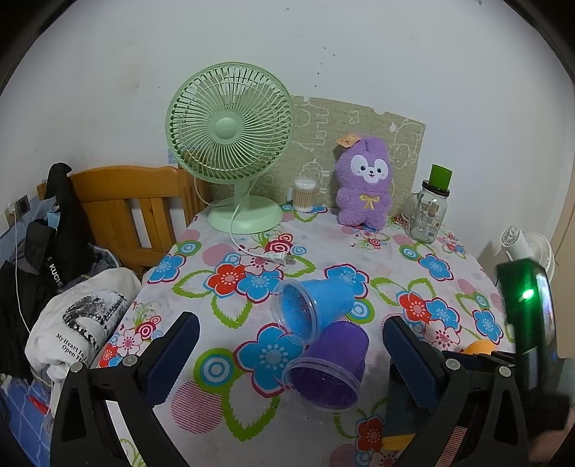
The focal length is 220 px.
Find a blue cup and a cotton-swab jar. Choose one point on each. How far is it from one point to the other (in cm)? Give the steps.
Blue cup: at (304, 320), depth ≈ 26.0 cm
Cotton-swab jar: at (304, 187), depth ≈ 51.6 cm
Offset in the image plane ≈ 23.6 cm
Depth offset = 51.6 − 26.0 = 25.6 cm
Distance = √(offset in the image plane² + depth offset²) = √(23.6² + 25.6²) = 34.8 cm
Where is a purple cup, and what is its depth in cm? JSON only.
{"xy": [330, 389], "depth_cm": 19.0}
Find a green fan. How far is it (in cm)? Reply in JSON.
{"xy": [230, 117], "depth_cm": 28.1}
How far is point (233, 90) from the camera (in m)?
0.267
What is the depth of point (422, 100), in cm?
40.0
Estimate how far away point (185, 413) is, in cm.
16.0
